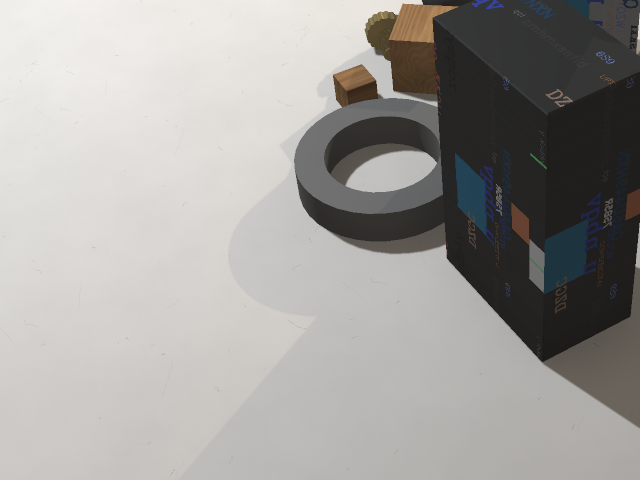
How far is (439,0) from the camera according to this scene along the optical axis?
876 mm

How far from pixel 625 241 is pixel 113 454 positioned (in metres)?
0.30

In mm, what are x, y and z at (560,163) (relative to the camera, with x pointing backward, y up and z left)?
(-566, 37, -115)

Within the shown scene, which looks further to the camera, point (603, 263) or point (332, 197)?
point (332, 197)

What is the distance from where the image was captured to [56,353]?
0.71 meters

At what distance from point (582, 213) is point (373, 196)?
0.18m

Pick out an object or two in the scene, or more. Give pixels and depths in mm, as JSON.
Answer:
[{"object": "block", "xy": [354, 86], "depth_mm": 828}, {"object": "bolt", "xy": [380, 31], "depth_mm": 880}]

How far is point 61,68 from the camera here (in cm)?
92.7

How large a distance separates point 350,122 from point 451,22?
205 mm

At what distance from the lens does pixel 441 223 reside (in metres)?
0.75

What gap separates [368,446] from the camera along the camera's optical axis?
637mm

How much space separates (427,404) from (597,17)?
24.0 cm

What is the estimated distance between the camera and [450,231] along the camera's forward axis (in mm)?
705

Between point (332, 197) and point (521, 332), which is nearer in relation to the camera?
point (521, 332)

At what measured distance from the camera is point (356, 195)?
745 mm

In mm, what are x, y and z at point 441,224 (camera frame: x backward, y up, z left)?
(-752, 10, -77)

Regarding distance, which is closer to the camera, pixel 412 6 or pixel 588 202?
pixel 588 202

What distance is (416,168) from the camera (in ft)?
2.60
